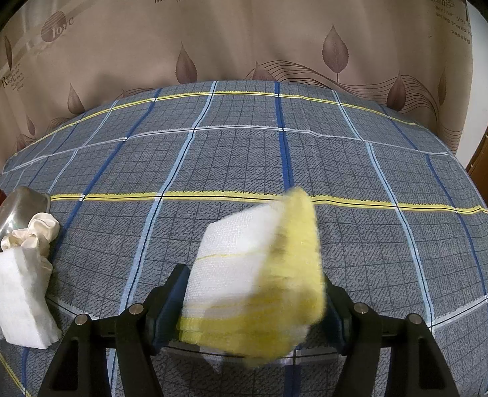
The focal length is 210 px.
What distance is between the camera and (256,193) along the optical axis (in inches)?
6.28

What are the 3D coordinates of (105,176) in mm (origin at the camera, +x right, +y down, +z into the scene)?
(-154, -27, 190)

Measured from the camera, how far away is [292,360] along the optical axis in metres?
0.080

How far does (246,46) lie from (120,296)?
37.3 cm

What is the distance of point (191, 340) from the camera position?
0.068 m

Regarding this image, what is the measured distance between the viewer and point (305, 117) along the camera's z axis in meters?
0.250

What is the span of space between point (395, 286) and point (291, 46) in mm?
365

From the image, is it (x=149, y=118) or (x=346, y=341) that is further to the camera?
(x=149, y=118)

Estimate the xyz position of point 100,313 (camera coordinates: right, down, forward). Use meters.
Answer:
(-0.097, 0.074, 0.095)

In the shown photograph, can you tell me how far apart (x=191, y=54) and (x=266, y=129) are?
0.720ft

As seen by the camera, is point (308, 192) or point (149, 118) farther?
point (149, 118)

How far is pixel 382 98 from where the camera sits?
1.016 feet

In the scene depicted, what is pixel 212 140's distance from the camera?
21.6cm

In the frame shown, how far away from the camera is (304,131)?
224mm

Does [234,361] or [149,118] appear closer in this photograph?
[234,361]

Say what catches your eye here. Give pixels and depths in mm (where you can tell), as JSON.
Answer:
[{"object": "leaf-print curtain", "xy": [248, 38], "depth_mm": 266}, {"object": "block", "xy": [20, 288]}, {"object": "cloth", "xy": [31, 235]}]

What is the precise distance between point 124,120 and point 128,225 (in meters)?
0.234

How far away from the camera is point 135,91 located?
333 millimetres
